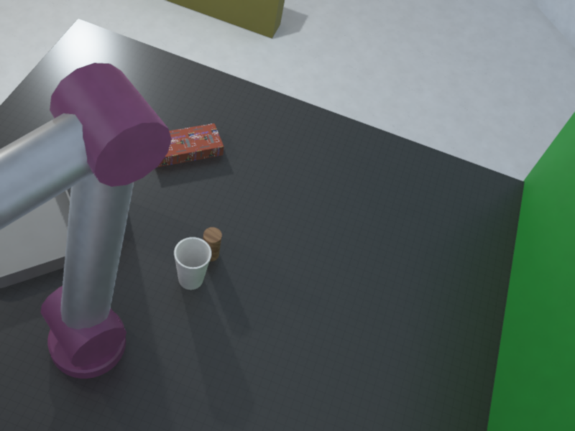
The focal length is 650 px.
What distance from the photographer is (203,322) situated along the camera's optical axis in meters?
1.291

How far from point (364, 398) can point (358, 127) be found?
713mm

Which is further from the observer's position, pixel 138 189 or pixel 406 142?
pixel 406 142

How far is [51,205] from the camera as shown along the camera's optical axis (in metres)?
1.385

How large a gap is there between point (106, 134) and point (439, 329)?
882 mm

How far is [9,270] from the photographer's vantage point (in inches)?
50.57

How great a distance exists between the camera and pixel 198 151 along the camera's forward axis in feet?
4.919

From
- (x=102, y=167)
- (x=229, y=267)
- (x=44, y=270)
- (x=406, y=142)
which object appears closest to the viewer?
(x=102, y=167)

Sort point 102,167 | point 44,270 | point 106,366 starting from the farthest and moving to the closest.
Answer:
point 44,270
point 106,366
point 102,167

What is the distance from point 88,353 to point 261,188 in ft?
1.853

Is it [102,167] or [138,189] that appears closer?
[102,167]

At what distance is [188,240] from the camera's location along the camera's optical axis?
1.276 meters

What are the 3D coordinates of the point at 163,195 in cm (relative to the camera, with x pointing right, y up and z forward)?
(-27.7, 4.4, 144.9)

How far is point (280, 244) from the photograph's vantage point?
142.4 cm

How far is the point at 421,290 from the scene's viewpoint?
1414mm

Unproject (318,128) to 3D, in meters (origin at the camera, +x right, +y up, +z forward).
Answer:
(0.077, 0.219, 1.641)

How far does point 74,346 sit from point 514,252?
3.246 ft

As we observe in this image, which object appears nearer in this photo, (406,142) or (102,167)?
(102,167)

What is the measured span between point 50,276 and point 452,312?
0.838 metres

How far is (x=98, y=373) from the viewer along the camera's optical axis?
118.5cm

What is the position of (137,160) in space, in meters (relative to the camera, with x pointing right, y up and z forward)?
(-0.185, 0.068, 0.800)

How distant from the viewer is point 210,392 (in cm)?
121.2

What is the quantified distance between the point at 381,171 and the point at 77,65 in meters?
0.807
